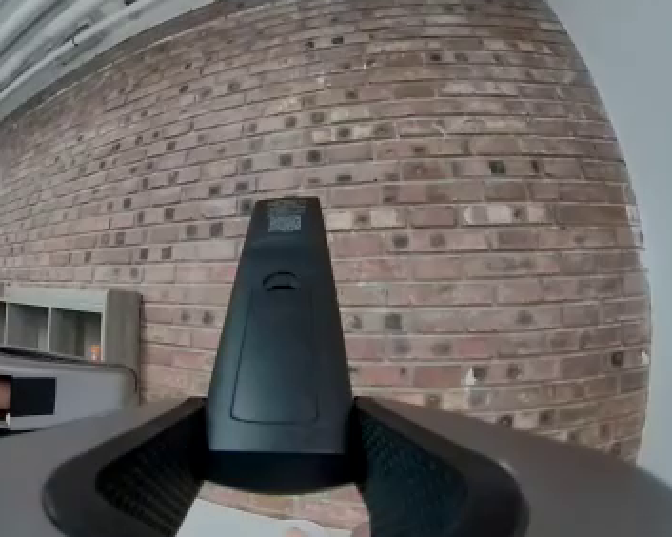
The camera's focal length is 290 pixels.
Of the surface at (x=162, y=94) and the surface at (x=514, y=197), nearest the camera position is the surface at (x=514, y=197).
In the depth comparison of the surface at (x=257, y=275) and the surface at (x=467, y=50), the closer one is the surface at (x=257, y=275).
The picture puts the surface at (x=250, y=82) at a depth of 776 millimetres.
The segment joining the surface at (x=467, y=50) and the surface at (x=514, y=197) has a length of 469 millimetres.
